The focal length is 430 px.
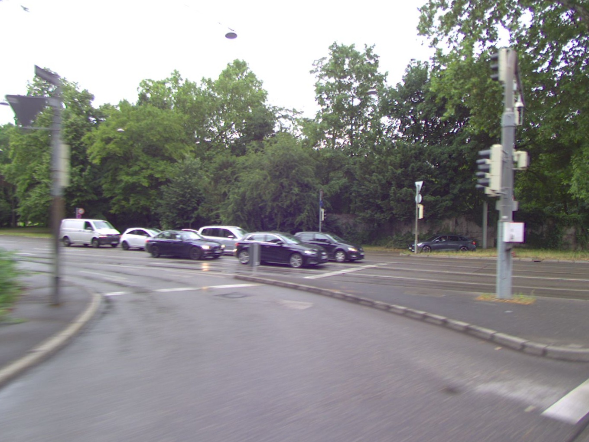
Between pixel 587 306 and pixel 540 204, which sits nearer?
pixel 587 306

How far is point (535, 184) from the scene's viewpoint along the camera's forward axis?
39133 mm

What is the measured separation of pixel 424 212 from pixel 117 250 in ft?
75.4

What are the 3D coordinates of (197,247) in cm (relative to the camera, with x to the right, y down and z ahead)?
(-476, 124, 2075)

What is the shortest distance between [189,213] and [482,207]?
2746 cm

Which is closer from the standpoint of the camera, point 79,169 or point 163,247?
point 163,247

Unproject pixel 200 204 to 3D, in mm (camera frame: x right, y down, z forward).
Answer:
(-9344, -1628, 42346)

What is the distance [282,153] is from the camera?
34458 millimetres

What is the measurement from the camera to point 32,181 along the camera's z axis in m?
53.2

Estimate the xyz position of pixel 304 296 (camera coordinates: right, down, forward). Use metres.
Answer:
(0.21, 1.72, 10.25)

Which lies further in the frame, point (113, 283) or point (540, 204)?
point (540, 204)

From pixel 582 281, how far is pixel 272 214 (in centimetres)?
2704

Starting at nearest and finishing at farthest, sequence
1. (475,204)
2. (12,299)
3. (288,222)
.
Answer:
(12,299)
(288,222)
(475,204)

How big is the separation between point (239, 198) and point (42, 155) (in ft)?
103

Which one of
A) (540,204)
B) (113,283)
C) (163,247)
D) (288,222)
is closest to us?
(113,283)

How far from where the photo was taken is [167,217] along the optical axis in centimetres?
4235

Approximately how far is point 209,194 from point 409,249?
60.6ft

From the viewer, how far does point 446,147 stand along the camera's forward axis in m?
36.4

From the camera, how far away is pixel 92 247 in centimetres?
2790

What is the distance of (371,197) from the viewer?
36.3 metres

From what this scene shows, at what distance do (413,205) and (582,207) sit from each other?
1681 centimetres

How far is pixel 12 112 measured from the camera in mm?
7875

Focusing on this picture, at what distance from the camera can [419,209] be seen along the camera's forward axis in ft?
111
